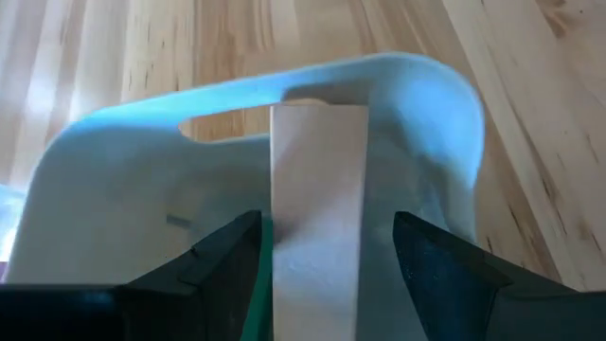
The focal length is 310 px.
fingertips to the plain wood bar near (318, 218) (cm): 1.3
